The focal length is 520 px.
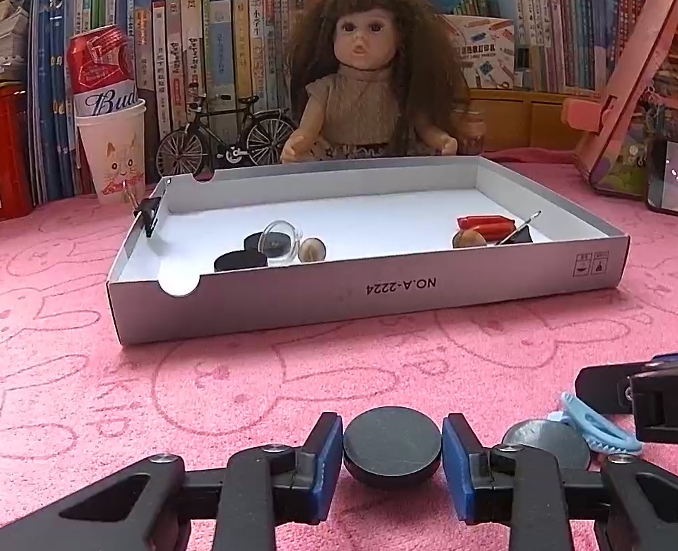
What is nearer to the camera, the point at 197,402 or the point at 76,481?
the point at 76,481

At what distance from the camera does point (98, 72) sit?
1.427ft

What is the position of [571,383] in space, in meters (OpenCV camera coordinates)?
(0.106, 0.049, 0.215)

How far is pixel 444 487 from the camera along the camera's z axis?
16.0cm

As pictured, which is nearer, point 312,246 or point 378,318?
point 378,318

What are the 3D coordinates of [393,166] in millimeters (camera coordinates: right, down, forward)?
(50, -103, 473)

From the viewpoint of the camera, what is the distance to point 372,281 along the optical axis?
25.8 cm

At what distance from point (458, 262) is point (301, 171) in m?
0.235

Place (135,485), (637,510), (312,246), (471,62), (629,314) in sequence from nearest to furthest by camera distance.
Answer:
(637,510) → (135,485) → (629,314) → (312,246) → (471,62)

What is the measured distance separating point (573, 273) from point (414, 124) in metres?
0.290

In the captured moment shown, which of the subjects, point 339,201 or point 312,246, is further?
point 339,201

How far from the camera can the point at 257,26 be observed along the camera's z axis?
0.562 meters

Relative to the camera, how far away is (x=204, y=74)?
22.26 inches

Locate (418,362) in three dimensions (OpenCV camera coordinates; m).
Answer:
(0.036, 0.040, 0.231)

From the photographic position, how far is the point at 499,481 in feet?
0.319

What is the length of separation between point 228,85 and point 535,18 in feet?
1.369

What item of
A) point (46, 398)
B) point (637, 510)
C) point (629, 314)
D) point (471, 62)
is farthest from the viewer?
point (471, 62)

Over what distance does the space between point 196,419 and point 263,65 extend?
1.619 ft

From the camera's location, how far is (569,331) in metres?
0.254

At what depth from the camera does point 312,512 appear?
0.100m

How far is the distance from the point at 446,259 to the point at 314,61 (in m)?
0.342

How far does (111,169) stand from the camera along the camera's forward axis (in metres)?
0.485

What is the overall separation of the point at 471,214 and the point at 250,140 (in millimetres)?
288
